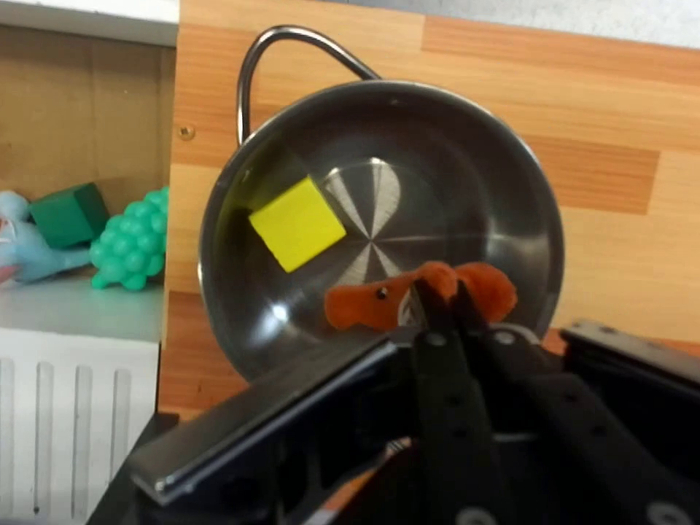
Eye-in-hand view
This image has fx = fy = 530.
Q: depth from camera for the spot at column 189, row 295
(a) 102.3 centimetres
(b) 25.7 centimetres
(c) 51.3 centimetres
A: b
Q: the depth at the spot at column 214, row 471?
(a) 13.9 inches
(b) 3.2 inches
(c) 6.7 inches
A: b
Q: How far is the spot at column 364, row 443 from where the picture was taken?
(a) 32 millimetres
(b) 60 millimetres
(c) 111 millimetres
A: c
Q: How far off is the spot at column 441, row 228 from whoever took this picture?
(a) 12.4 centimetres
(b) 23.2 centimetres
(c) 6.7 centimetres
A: b
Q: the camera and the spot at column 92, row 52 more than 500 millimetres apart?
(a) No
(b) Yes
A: a
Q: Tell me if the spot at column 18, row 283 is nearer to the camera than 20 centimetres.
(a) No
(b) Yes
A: a
